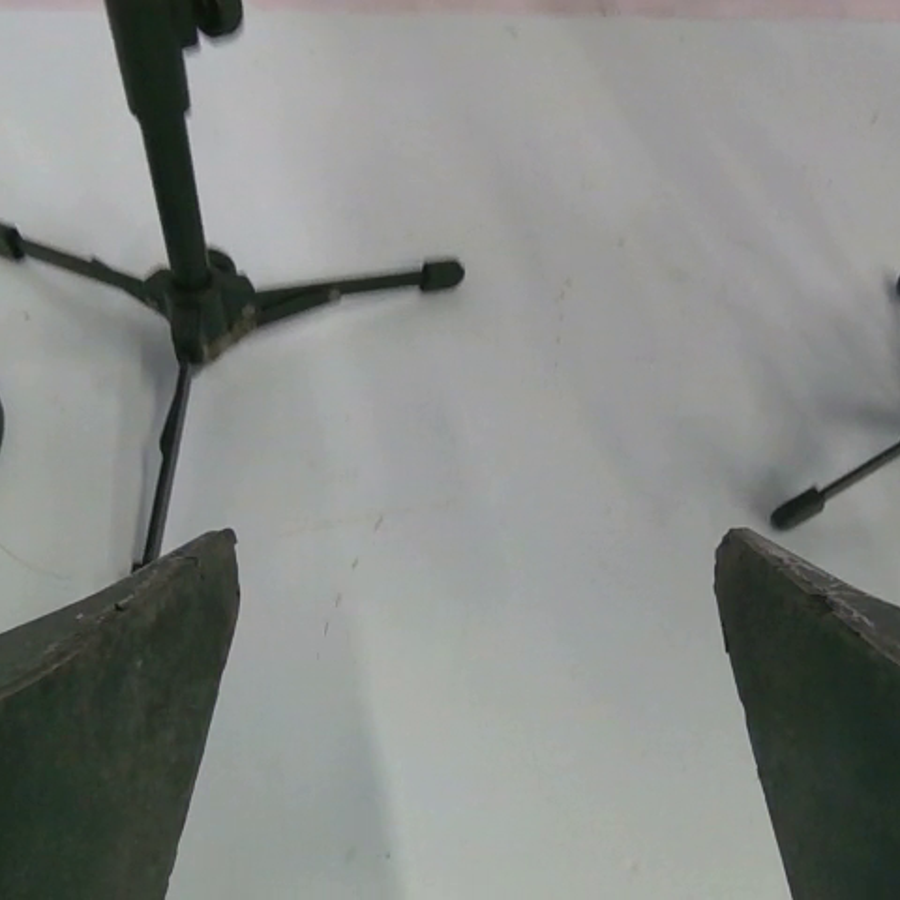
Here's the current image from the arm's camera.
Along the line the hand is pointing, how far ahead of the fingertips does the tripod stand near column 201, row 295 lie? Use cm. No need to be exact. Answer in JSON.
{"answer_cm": 16}
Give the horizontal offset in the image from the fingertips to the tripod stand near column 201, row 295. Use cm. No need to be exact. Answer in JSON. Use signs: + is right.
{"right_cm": -11}
